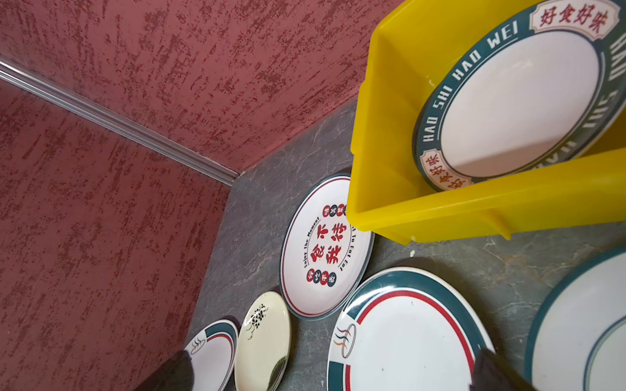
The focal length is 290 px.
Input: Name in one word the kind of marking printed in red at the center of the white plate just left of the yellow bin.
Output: Characters
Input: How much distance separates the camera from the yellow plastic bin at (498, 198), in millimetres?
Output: About 162 mm
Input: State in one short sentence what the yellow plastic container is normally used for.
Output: It is normally used for holding and carrying items.
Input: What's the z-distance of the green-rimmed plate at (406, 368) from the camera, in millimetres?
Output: About 257 mm
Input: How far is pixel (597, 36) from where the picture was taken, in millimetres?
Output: About 203 mm
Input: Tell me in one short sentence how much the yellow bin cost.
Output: The photo can't show how much the bin cost.
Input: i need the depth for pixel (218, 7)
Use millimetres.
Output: About 457 mm
